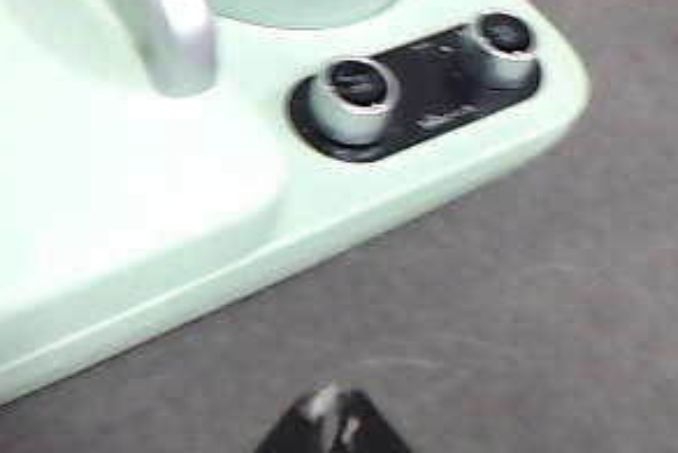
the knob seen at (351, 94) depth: 16 in.
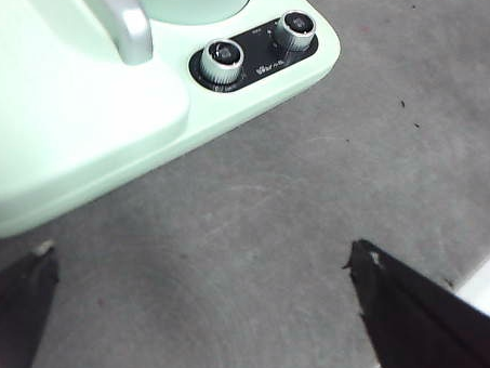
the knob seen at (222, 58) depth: 15 in.
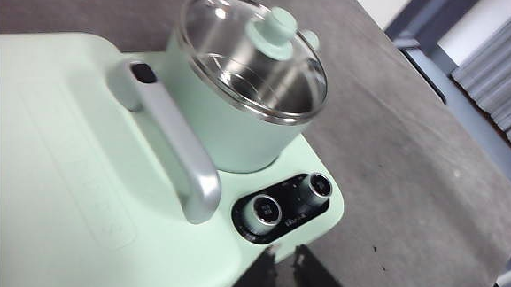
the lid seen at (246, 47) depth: 15 in.
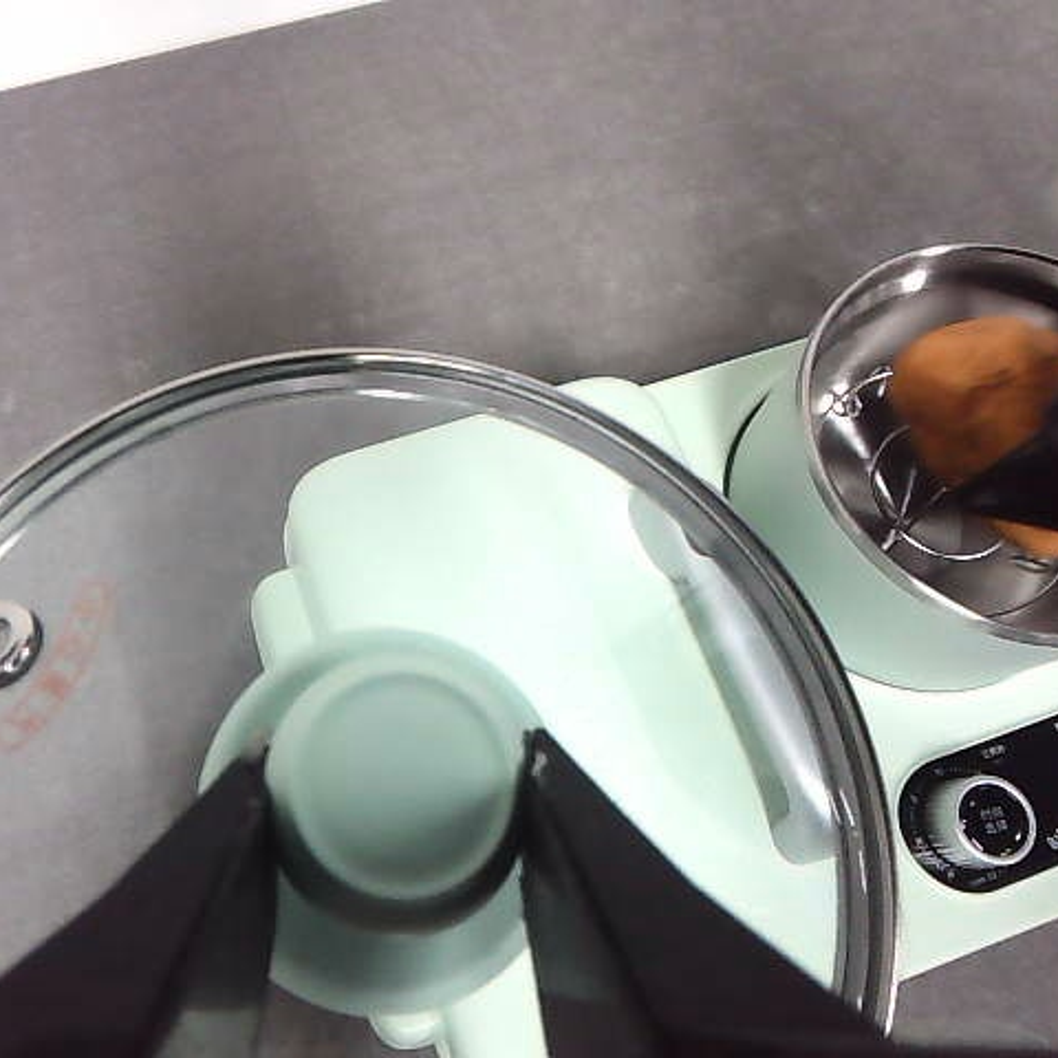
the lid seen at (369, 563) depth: 15 in.
